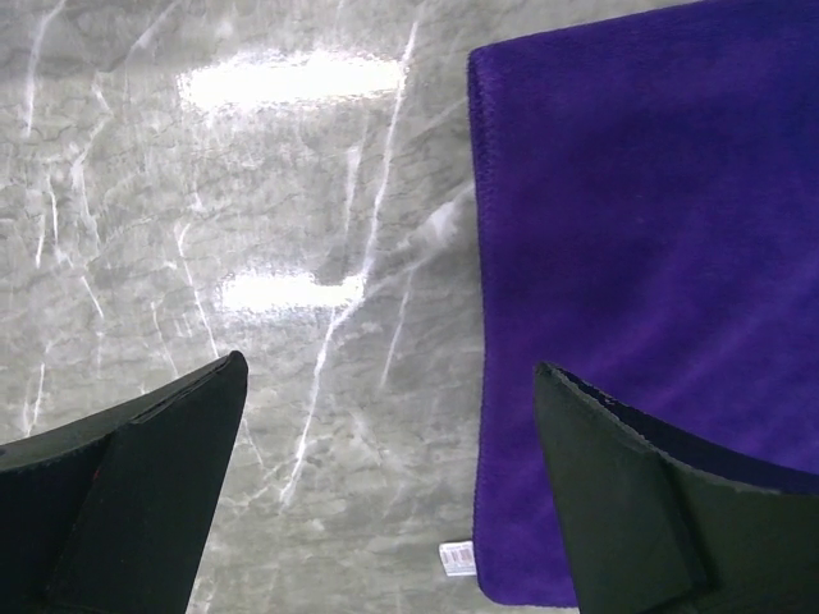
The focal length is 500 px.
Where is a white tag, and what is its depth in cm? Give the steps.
Pixel: (456, 555)
Opposite edges: (441, 561), (473, 557)
Apparent span = √((473 − 441)² + (561 − 557)²) = 32 px
Actual span ≈ 1.7 cm
Depth = focal length × actual span ÷ apparent span = 500 × 1.7 ÷ 32 = 26.6 cm
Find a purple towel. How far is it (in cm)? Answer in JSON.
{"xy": [646, 143], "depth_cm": 19.0}
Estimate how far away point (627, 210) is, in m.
0.198
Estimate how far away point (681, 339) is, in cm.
21.7
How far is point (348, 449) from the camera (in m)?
0.248
